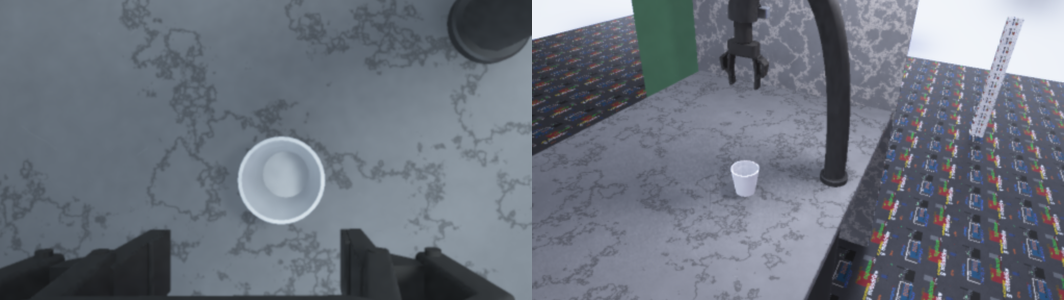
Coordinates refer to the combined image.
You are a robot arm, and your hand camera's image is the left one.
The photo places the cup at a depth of 492 millimetres.
